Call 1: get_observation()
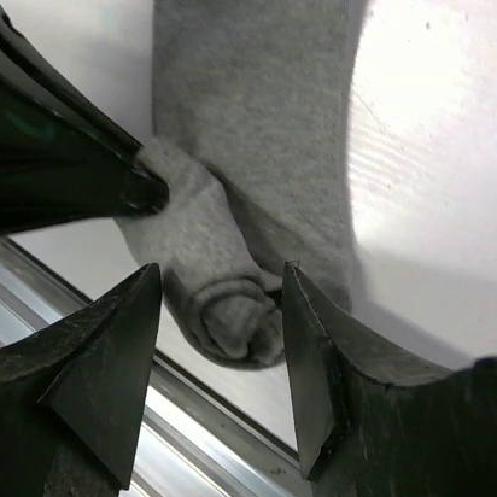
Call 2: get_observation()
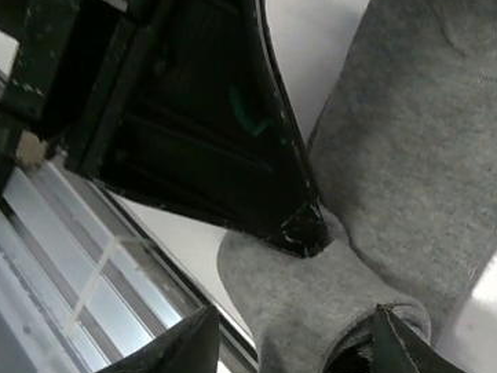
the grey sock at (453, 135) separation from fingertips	8.7 centimetres
